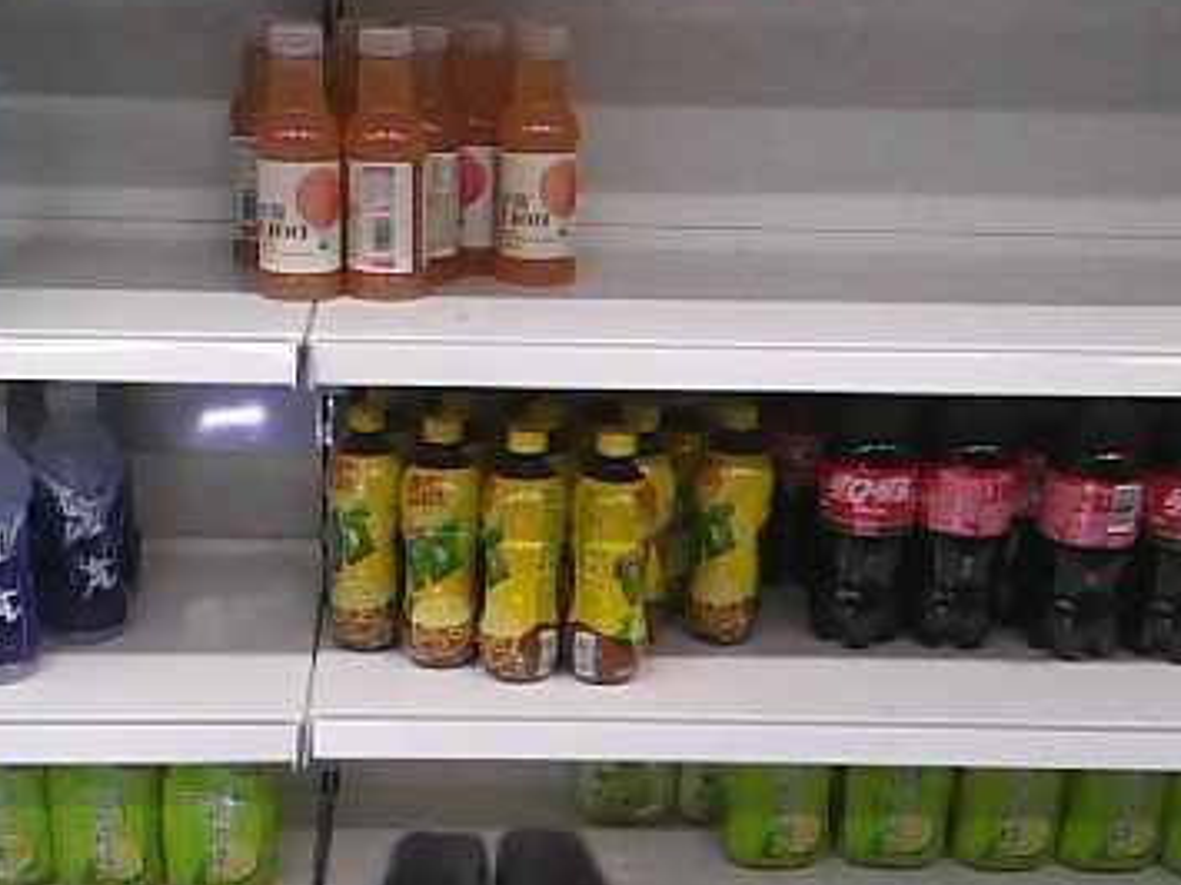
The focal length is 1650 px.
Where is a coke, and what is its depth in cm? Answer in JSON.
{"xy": [869, 477], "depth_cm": 132.5}
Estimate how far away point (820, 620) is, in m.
1.39
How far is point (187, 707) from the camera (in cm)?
126.3
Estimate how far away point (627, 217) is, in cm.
146.1
